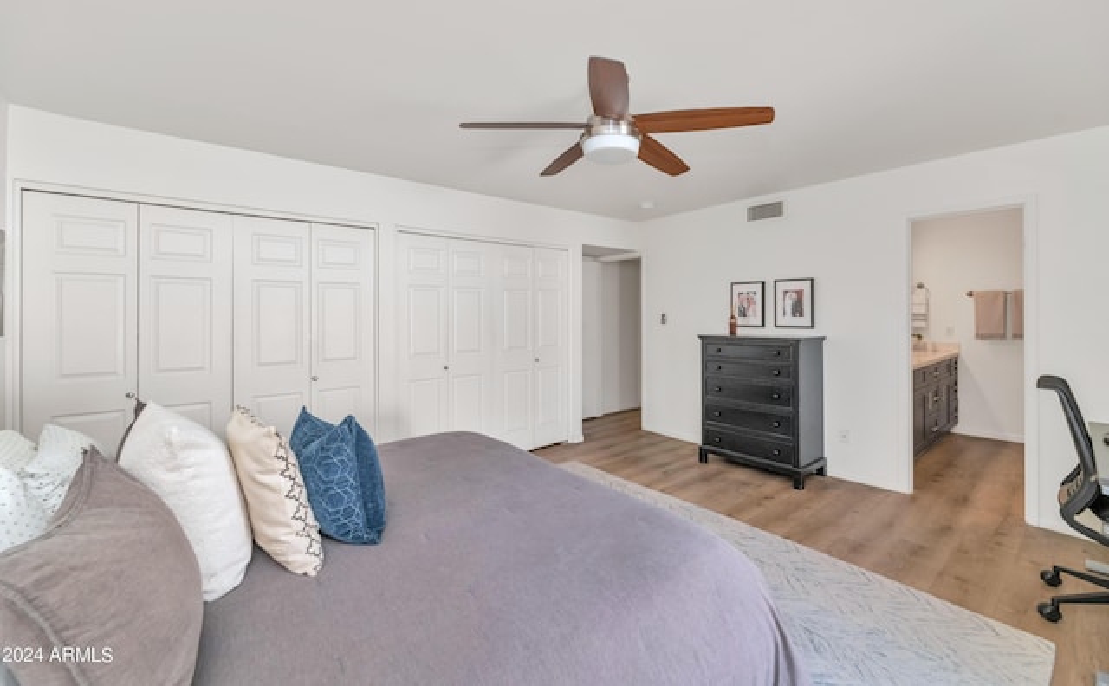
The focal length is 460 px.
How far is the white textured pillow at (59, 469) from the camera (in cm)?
105.3
